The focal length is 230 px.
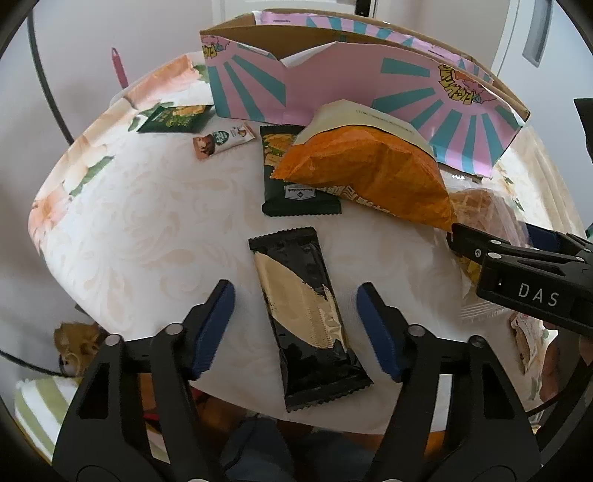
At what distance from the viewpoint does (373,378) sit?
0.10 m

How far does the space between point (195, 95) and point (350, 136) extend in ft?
0.85

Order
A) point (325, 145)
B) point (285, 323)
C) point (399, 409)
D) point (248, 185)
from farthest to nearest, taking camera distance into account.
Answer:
point (248, 185)
point (325, 145)
point (285, 323)
point (399, 409)

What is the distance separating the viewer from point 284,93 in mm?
180

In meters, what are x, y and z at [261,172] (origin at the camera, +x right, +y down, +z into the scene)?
(-0.028, -0.042, 0.173)

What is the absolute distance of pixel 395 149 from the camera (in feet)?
0.38

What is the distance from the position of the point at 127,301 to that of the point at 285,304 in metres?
0.10

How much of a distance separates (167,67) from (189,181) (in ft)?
0.97

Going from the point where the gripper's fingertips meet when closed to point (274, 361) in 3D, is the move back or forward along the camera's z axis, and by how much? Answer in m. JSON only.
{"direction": "back", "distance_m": 0.030}

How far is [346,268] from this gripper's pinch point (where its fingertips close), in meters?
0.03

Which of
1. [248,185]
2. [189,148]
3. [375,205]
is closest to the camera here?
[375,205]

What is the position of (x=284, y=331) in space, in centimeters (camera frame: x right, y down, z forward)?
(-0.6, 5.1, 10.2)

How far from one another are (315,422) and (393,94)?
0.23 metres

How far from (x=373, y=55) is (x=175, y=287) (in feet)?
0.68

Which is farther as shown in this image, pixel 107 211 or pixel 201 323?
pixel 107 211

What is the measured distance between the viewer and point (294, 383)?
86 millimetres

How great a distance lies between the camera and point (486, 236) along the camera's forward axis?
0.10m

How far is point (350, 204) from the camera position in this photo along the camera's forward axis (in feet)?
0.52

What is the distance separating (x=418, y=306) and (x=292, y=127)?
0.18 m

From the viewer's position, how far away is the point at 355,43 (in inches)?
4.73

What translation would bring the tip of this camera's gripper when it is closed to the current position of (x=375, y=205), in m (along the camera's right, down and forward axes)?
(0.052, -0.049, 0.014)

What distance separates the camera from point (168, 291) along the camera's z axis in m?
0.12

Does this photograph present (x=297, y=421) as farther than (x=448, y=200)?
No

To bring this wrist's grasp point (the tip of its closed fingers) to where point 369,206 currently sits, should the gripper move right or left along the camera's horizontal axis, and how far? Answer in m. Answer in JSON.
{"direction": "right", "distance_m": 0.049}

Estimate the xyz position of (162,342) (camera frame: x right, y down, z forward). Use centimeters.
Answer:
(-4.8, 4.1, 6.3)

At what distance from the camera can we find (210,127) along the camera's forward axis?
0.21 meters
